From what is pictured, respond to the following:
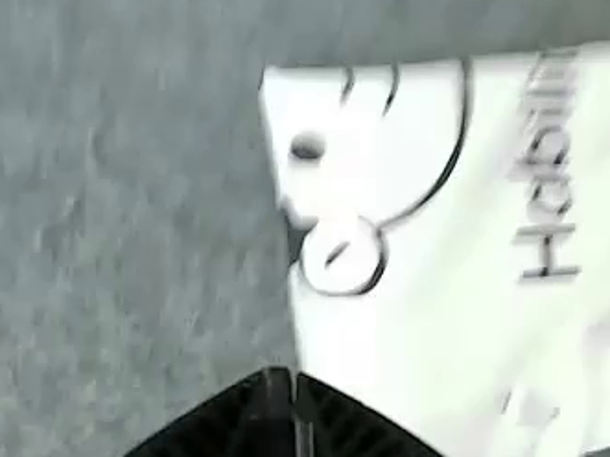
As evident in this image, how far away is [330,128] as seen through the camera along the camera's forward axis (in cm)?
27.4

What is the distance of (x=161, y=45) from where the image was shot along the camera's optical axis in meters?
0.268

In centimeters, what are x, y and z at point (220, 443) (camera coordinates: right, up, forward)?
(-1.1, -2.9, 11.1)

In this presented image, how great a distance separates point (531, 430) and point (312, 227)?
0.102 meters

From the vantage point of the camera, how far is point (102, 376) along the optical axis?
26.5 centimetres

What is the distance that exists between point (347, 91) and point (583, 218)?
9.1cm

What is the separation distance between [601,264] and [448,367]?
63mm

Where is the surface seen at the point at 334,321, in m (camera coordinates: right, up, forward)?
(0.010, -0.030, 0.273)

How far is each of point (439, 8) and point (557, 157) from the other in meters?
0.064

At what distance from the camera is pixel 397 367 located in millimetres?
274

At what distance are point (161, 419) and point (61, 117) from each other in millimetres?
100

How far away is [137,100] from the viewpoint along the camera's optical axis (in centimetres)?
26.7

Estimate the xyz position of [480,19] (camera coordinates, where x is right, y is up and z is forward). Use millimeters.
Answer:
(58, 70, 281)

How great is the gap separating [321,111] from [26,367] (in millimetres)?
123

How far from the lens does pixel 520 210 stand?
28.0 centimetres

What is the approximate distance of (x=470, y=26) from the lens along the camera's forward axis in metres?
0.281

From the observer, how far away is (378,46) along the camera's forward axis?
0.908ft

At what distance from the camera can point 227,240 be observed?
270 mm
